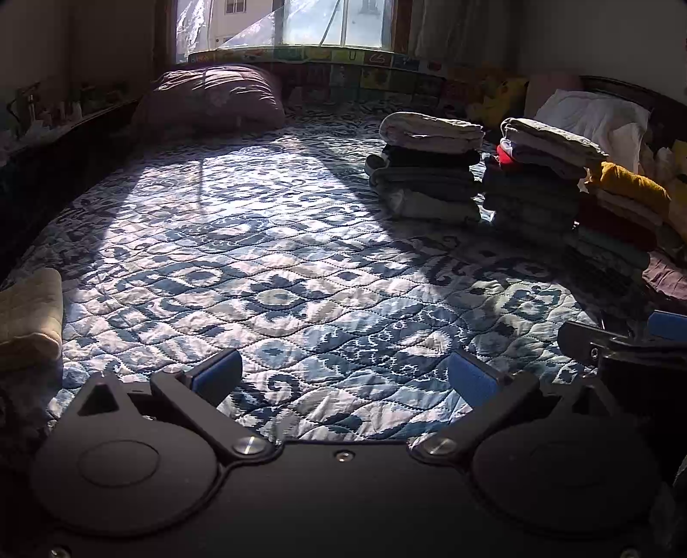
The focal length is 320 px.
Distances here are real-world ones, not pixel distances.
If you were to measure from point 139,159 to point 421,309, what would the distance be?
3.928 feet

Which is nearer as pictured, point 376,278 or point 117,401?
point 117,401

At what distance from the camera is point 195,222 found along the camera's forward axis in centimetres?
62.9

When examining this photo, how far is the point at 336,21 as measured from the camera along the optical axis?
1406 millimetres

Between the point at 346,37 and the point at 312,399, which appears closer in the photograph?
the point at 312,399

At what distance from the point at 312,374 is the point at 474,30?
83.26 inches

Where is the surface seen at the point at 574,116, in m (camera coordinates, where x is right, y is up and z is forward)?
(0.835, 0.587, 0.829)

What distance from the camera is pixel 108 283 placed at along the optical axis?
44.8cm

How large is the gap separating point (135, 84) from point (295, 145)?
1380 mm

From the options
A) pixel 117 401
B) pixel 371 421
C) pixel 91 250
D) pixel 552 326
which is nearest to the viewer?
pixel 117 401

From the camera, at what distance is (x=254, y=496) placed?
0.046 m

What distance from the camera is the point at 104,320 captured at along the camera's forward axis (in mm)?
387

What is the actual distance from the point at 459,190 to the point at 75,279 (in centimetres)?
80.9

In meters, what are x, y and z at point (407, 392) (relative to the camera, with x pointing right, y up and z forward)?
(0.075, -0.133, 0.357)

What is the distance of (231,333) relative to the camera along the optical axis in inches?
15.74

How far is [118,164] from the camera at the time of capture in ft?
3.305

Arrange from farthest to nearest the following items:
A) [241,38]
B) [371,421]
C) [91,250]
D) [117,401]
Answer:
[241,38]
[91,250]
[371,421]
[117,401]

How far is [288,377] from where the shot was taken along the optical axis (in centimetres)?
36.0

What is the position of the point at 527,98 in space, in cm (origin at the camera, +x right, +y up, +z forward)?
(96.0, 94.3, 128.1)

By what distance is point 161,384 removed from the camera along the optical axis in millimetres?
82

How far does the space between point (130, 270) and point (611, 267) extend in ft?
3.048

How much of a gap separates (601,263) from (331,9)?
1.827 m

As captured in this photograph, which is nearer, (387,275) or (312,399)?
(312,399)
